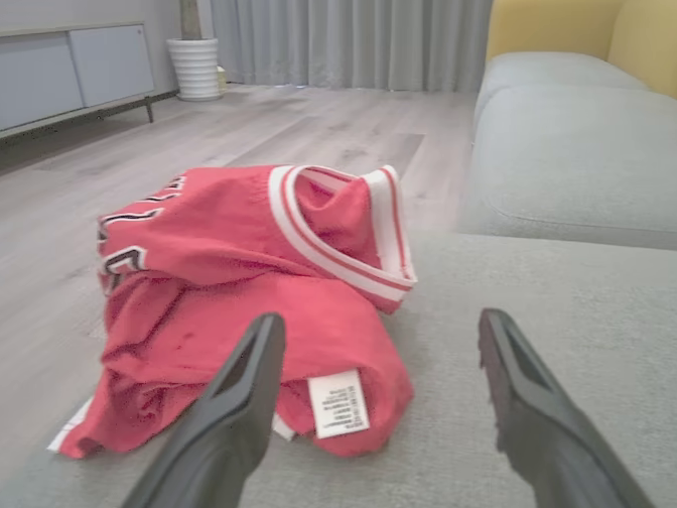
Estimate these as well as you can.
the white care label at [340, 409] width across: 2.6 cm
